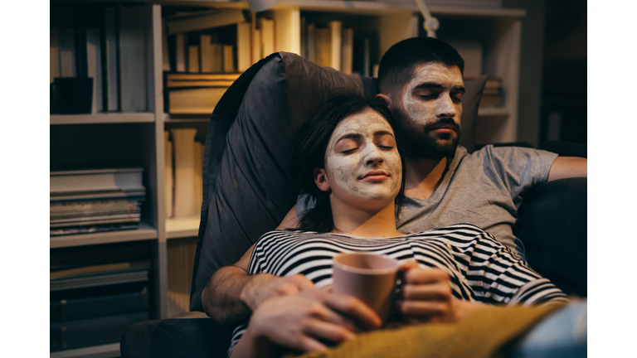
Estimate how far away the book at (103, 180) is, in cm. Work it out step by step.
Edges: (50, 182), (142, 179)
True size ≈ 31.9 cm
Size in pixels = √((142 - 50)² + (182 - 179)²) = 92 px
Focal length ≈ 460 px
Depth = focal length × true size / size in pixels = 460 × 31.9 / 92 = 159.5 cm
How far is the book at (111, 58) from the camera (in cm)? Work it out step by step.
Edges: (110, 7), (113, 111)
True size ≈ 36.6 cm
Size in pixels = √((113 - 110)² + (111 - 7)²) = 104 px
Depth = focal length × true size / size in pixels = 460 × 36.6 / 104 = 161.9 cm
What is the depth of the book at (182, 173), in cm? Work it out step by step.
Edges: (183, 128), (183, 217)
True size ≈ 35.8 cm
Size in pixels = 217 - 128 = 89 px
Depth = focal length × true size / size in pixels = 460 × 35.8 / 89 = 185.0 cm
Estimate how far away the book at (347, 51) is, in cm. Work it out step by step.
Edges: (347, 28), (346, 73)
True size ≈ 19.4 cm
Size in pixels = √((347 - 346)² + (73 - 28)²) = 45 px
Depth = focal length × true size / size in pixels = 460 × 19.4 / 45 = 198.3 cm
